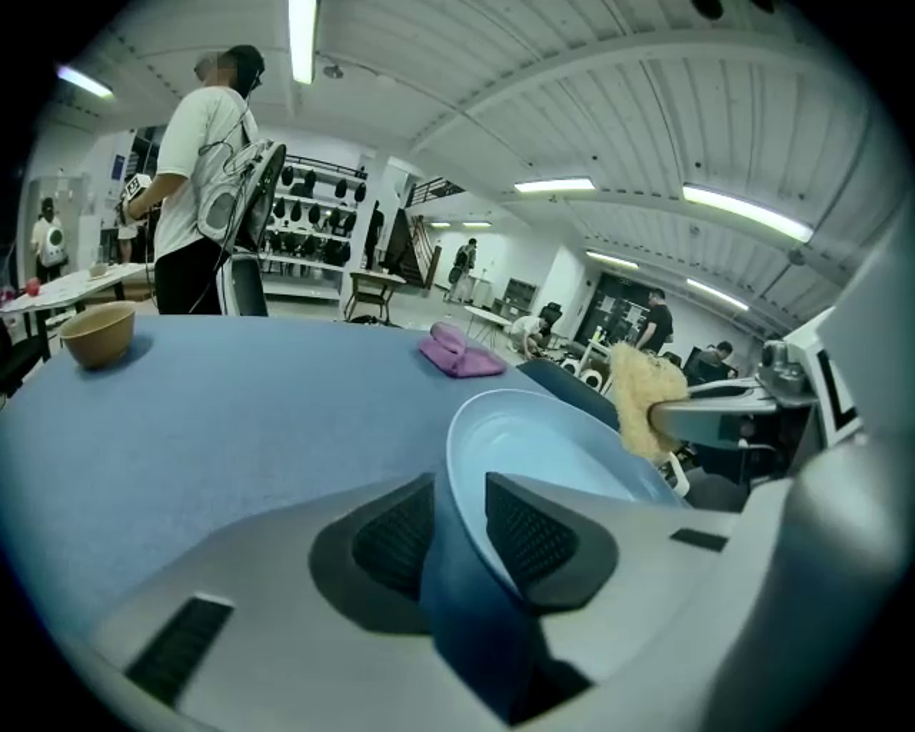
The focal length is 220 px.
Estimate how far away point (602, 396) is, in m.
0.367
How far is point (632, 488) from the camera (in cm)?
17.9
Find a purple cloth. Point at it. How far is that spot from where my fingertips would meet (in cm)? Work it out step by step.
Where the fingertips would meet: at (471, 465), depth: about 11.0 cm
Purple cloth: at (446, 349), depth: about 33.8 cm
Ahead = object depth - fingertip depth = 33.8 - 11.0 = 22.8 cm
Right of the fingertips: about -2.4 cm
Down from the fingertips: about -8.0 cm
Total distance = sqrt(ahead^2 + right^2 + down^2) = sqrt(22.8^2 + (-2.4)^2 + (-8.0)^2) = 24.3 cm
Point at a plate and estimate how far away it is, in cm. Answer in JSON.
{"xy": [506, 431], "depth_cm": 23.1}
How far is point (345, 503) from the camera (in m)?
0.070
